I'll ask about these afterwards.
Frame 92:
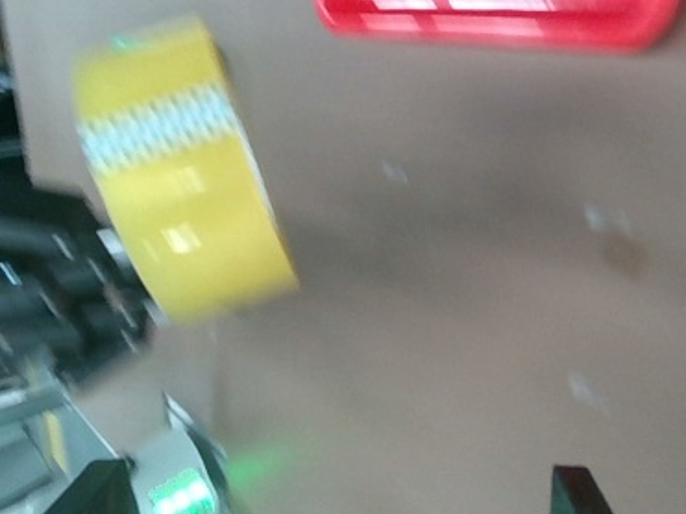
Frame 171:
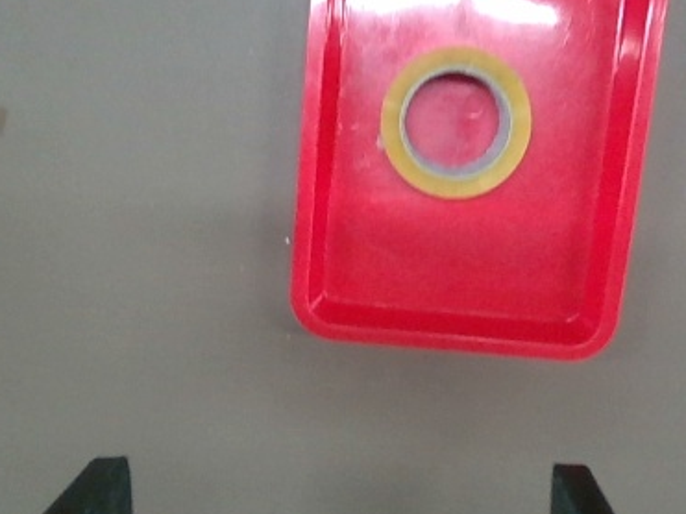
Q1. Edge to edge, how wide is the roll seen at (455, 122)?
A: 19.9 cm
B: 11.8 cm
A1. B

